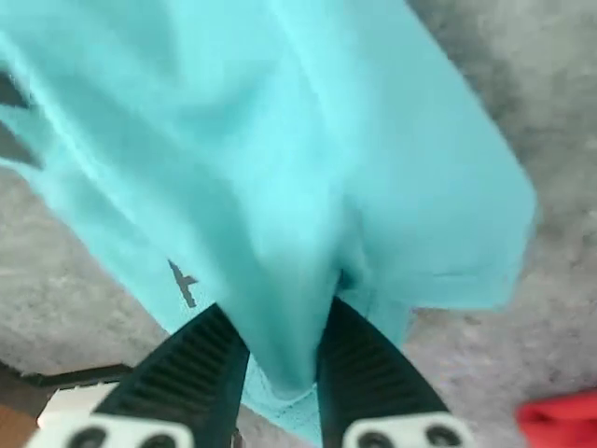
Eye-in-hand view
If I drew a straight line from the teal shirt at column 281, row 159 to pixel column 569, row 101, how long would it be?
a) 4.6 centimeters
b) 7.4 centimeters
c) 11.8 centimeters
b
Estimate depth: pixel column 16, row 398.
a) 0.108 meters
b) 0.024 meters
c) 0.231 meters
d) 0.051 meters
c
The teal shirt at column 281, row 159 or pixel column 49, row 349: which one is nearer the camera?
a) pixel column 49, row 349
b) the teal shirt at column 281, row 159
b
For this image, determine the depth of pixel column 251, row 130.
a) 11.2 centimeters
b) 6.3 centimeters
a
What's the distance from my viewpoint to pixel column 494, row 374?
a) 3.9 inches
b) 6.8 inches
b
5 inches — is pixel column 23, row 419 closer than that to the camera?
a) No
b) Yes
a
